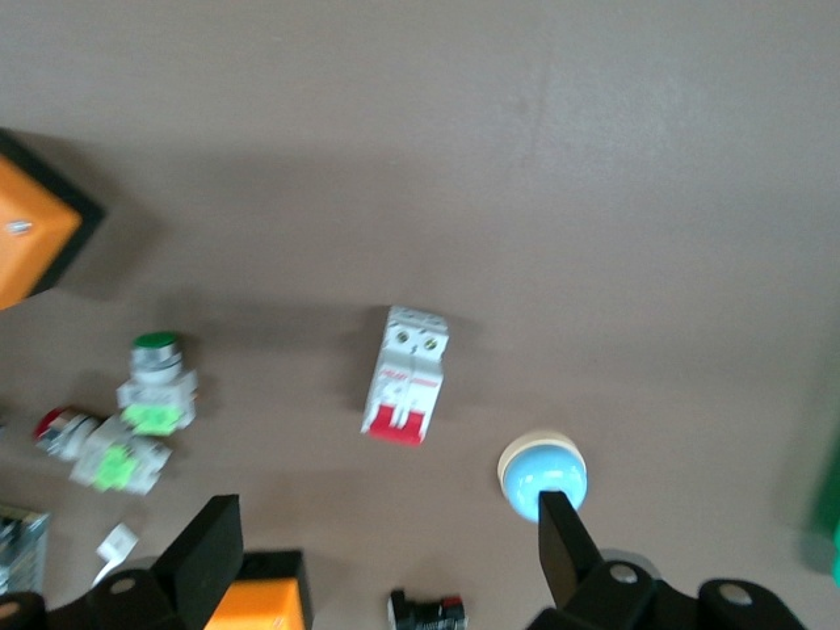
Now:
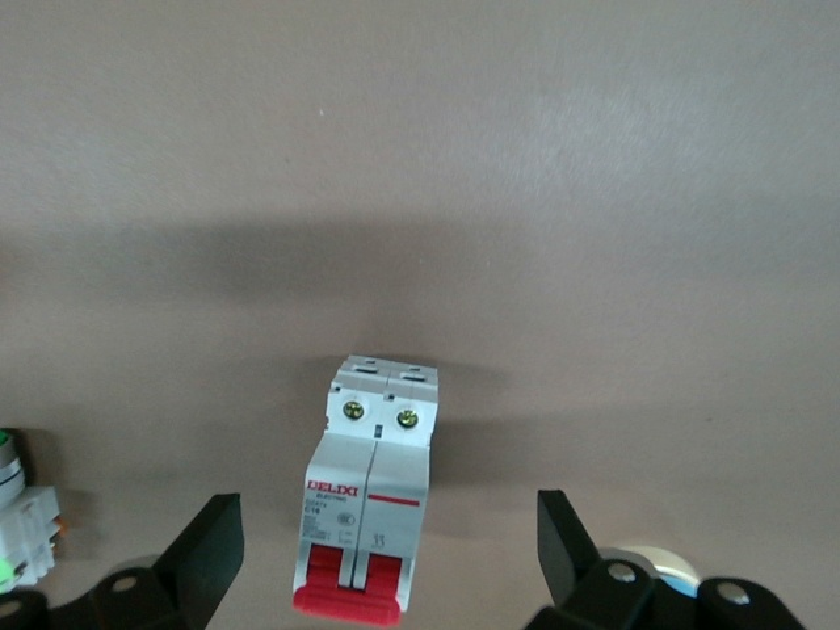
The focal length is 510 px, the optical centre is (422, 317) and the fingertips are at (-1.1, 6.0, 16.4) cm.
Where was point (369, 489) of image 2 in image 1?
[412, 377]
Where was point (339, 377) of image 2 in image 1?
[393, 318]
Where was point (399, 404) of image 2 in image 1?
[427, 336]
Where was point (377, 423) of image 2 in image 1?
[414, 344]
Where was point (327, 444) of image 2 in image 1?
[386, 353]
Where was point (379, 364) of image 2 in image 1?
[412, 312]
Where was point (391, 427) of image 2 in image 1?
[422, 347]
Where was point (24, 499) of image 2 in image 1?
[181, 377]
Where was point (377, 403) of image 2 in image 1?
[416, 334]
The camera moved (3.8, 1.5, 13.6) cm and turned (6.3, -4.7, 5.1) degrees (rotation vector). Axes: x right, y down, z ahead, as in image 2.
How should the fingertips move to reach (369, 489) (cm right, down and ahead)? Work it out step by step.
In image 1: (412, 377)
Lens distortion: small
Without the rotation = (412, 377) rotated by (-6.3, 4.7, -5.1) degrees = (462, 434)
Parallax in x = 462 - 369 = 93 px
Pixels from centre = 462 - 422 = 40 px
Depth = (focal length * move right - pixels from centre * move ahead) / parallax = (510 * 3.8 - 40 * 13.6) / 93 = (1938 - 544) / 93 = 1394 / 93 = 15.0 cm
Right of the camera = (x - centre x) * depth / focal length = (369 - 422) * 15.0 / 510 = -1.6 cm
Down from the camera = (y - centre y) * depth / focal length = (489 - 317) * 15.0 / 510 = 5.1 cm
Offset = (right, down, depth) - fingertips = (-1.6, 5.1, 15.0) - (-1.1, 6.0, 16.4) = (-0.5, -0.9, -1.4) cm
If I closed now, would that point be between the fingertips? yes
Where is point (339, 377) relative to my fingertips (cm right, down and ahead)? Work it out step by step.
In image 1: (393, 318)
Lens distortion: small
Without the rotation = (393, 318) rotated by (-6.3, 4.7, -5.1) degrees = (438, 375)
Parallax in x = 438 - 339 = 99 px
Pixels from centre = 438 - 422 = 16 px
Depth = (focal length * move right - pixels from centre * move ahead) / parallax = (510 * 3.8 - 16 * 13.6) / 99 = (1938 - 217.6) / 99 = 1720.4 / 99 = 17.4 cm
Right of the camera = (x - centre x) * depth / focal length = (339 - 422) * 17.4 / 510 = -2.8 cm
Down from the camera = (y - centre y) * depth / focal length = (377 - 317) * 17.4 / 510 = 2.0 cm
Offset = (right, down, depth) - fingertips = (-2.8, 2.0, 17.4) - (-1.1, 6.0, 16.4) = (-1.7, -4.0, 1.0) cm
If I closed now, would that point be between the fingertips? no
